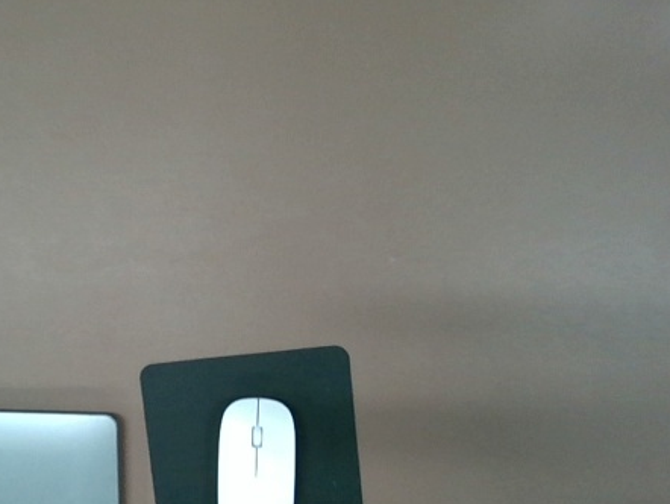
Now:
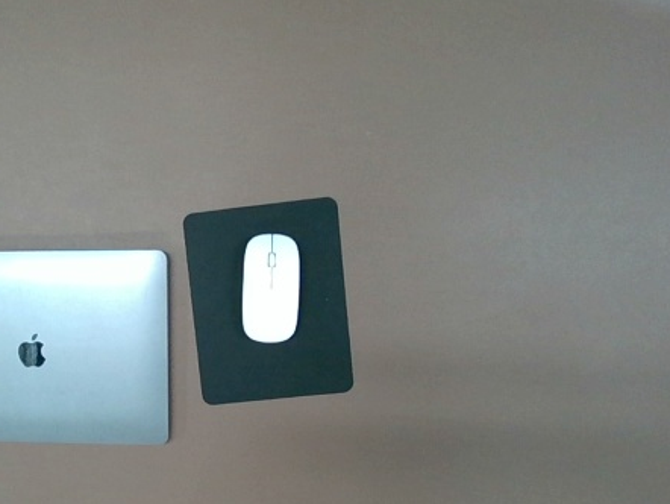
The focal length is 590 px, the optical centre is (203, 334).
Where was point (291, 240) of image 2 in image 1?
[284, 407]
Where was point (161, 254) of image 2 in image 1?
[109, 421]
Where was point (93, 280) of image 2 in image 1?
[21, 451]
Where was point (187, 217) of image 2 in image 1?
[145, 369]
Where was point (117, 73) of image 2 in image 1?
[51, 179]
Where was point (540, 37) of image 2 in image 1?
[639, 124]
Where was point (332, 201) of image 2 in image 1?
[342, 350]
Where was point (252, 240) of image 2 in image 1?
[231, 406]
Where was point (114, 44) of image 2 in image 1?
[46, 141]
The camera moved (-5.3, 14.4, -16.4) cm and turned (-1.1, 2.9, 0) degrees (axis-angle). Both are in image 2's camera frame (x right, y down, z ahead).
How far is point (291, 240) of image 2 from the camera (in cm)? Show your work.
Match in image 1: (284, 407)
Lens distortion: small
Corrected for the turn = (284, 407) rotated by (1.1, -2.9, 0) degrees = (254, 395)
Parallax in y = 395 - 240 = 155 px
Pixels from centre = 395 - 334 = 61 px
Depth = (focal length · move down - pixels from centre · move ahead) / parallax = (590 · 14.4 - 61 · (-16.4)) / 155 = (8496 - (-1000.4)) / 155 = 9496.4 / 155 = 61.3 cm
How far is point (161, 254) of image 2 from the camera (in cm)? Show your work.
Match in image 1: (109, 421)
Lens distortion: small
Corrected for the turn = (109, 421) rotated by (1.1, -2.9, 0) degrees = (78, 410)
Parallax in y = 410 - 254 = 156 px
Pixels from centre = 410 - 334 = 76 px
Depth = (focal length · move down - pixels from centre · move ahead) / parallax = (590 · 14.4 - 76 · (-16.4)) / 156 = (8496 - (-1246.4)) / 156 = 9742.4 / 156 = 62.5 cm
